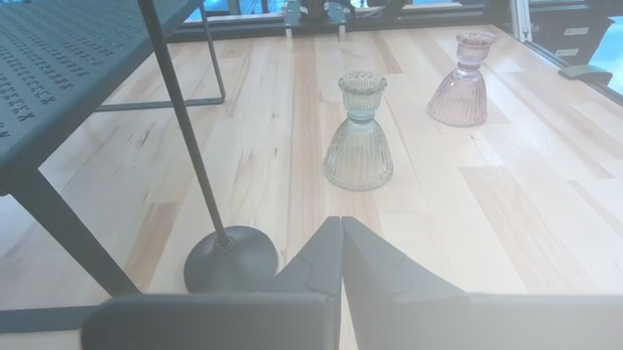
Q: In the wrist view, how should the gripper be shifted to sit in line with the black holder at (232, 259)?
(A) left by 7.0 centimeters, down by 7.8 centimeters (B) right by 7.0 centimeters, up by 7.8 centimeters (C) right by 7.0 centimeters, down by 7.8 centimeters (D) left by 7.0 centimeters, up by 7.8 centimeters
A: A
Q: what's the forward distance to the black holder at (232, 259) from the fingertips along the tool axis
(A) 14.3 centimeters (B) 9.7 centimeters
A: B
